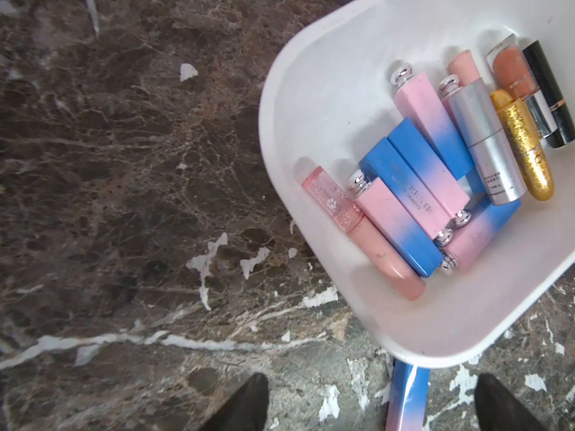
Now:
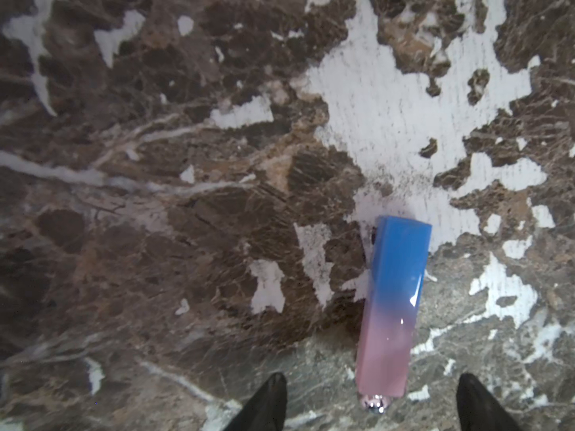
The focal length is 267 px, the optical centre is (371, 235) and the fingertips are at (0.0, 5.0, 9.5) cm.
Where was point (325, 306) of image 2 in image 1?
[364, 410]
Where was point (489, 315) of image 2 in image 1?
[461, 402]
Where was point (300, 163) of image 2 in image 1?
[352, 322]
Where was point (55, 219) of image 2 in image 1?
[199, 374]
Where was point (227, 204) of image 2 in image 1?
[308, 352]
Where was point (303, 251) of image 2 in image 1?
[352, 376]
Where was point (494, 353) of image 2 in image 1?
[465, 427]
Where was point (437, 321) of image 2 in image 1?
[431, 410]
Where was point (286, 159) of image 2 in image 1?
[344, 321]
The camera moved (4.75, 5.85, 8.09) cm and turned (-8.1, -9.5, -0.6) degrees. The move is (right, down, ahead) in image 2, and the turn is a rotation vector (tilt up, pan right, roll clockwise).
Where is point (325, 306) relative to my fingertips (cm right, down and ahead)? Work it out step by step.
Same point in image 1: (364, 410)
Lens distortion: small
With the camera's turn undone = (364, 410) rotated by (8.1, 9.5, 0.6) degrees = (406, 362)
Disparity in x = 406 - 325 = 81 px
Pixels from centre = 406 - 371 = 35 px
Depth = (focal length * move right - pixels from centre * move ahead) / disparity = (267 * 4.75 - 35 * 8.09) / 81 = (1268.25 - 283.15) / 81 = 985.1 / 81 = 12.2 cm
Right of the camera: about -2.1 cm
Down from the camera: about 3.0 cm
From the fingertips = (right, down, depth) - fingertips = (-2.1, 3.0, 12.2) - (0.0, 5.0, 9.5) = (-2.1, -2.0, 2.7) cm
Between the fingers? no
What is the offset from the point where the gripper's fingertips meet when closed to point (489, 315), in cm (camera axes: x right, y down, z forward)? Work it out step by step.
Same point in image 1: (461, 402)
Lens distortion: small, but non-square pixels can throw off triangulation
Estimated depth: about 13.3 cm
Right of the camera: about 5.9 cm
Down from the camera: about 3.7 cm
From the fingertips = (right, down, depth) - fingertips = (5.9, 3.7, 13.3) - (0.0, 5.0, 9.5) = (5.9, -1.3, 3.8) cm
Between the fingers? no
